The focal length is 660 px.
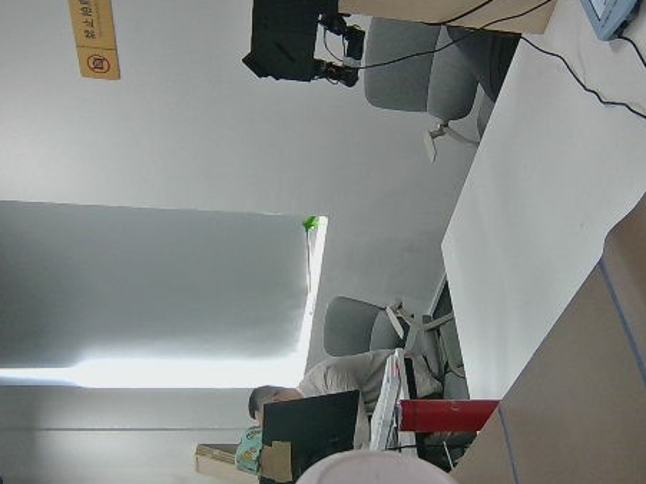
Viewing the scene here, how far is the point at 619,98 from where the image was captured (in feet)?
3.18

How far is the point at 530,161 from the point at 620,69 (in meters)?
0.32

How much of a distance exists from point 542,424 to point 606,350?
217 millimetres

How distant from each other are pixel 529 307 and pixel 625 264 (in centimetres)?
50.7

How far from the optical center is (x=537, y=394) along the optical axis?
0.96m

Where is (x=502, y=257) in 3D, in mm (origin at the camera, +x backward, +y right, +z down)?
(-1395, 384, 32)

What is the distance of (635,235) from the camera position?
0.73m

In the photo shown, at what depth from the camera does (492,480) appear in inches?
44.10

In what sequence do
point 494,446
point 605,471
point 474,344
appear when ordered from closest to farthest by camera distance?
1. point 605,471
2. point 494,446
3. point 474,344

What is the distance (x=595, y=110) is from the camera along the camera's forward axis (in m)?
1.04

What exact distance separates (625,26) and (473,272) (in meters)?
0.73

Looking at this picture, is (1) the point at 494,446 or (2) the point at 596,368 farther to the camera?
(1) the point at 494,446

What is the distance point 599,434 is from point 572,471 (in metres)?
0.09

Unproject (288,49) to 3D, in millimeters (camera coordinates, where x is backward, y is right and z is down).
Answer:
(-1264, -63, -361)

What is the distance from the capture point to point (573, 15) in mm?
1123

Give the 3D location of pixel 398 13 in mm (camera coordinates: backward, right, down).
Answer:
(-1215, 139, -416)

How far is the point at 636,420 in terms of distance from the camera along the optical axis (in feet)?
2.33

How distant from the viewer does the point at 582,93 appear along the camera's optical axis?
3.548 feet

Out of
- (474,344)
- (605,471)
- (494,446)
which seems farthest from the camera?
(474,344)

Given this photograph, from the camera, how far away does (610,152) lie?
98.5cm

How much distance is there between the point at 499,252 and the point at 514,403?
1.467ft
